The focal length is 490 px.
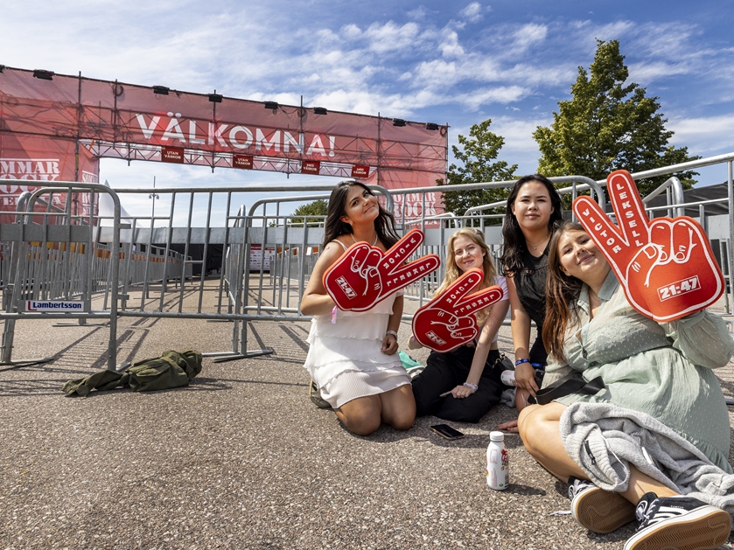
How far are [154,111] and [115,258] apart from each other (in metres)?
28.6

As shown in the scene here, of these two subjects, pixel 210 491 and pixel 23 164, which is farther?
pixel 23 164

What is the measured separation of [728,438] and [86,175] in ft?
106

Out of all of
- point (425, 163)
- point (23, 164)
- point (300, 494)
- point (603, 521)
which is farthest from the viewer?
point (425, 163)

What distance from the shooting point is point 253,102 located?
3101 centimetres

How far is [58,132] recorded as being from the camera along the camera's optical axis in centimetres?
2763

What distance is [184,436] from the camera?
113 inches

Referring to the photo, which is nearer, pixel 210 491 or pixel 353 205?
pixel 210 491

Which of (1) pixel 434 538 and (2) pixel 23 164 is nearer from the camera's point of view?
(1) pixel 434 538

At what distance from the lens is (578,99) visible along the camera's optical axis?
66.0 ft

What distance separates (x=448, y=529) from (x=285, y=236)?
4039 millimetres

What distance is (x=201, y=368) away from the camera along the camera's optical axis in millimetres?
4508

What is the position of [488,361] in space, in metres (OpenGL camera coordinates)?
(0.87, -0.62, -3.46)

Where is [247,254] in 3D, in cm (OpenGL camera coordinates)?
(-125, 22, -517)

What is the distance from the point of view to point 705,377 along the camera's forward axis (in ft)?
6.37

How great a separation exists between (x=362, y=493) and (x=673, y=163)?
879 inches

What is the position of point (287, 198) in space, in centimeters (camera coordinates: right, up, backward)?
(-88, 85, -550)

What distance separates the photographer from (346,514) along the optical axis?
1.92 m

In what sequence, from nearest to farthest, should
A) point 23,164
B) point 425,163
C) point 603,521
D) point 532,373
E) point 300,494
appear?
1. point 603,521
2. point 300,494
3. point 532,373
4. point 23,164
5. point 425,163

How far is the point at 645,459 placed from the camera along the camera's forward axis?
169cm

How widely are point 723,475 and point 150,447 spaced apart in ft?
8.73

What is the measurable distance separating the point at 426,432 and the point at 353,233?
143cm

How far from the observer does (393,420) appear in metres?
2.98
